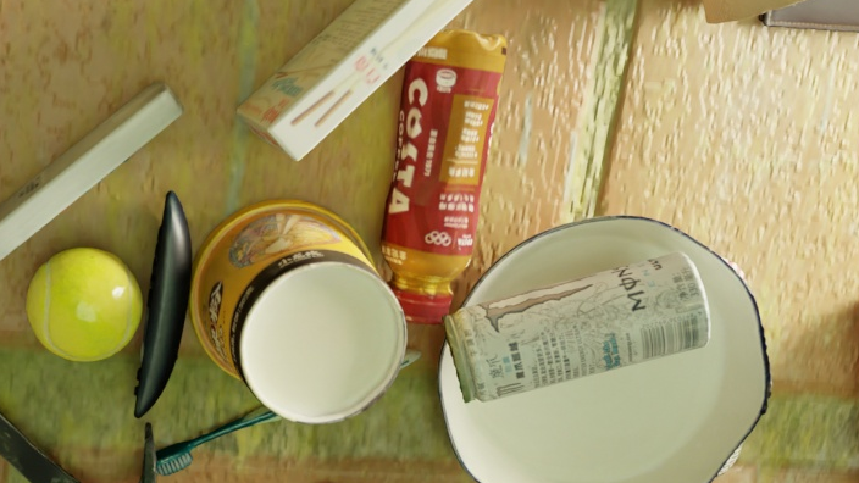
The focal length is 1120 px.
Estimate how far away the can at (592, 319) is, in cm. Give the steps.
Edge pixels: (451, 361), (708, 296)
True size ≈ 15.5 cm
Size in the image = √((708 - 451)² + (361 - 296)²) = 265 px
Depth = focal length · true size / size in the image = 1120 · 15.5 / 265 = 65.5 cm
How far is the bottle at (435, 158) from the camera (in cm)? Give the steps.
Edge pixels: (461, 29), (411, 322)
True size ≈ 17.9 cm
Size in the image = √((461 - 411)² + (322 - 29)²) = 297 px
Depth = focal length · true size / size in the image = 1120 · 17.9 / 297 = 67.5 cm
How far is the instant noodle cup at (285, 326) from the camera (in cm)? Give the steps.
Edge pixels: (302, 201), (302, 424)
True size ≈ 12.9 cm
Size in the image = 424 - 201 = 223 px
Depth = focal length · true size / size in the image = 1120 · 12.9 / 223 = 64.8 cm
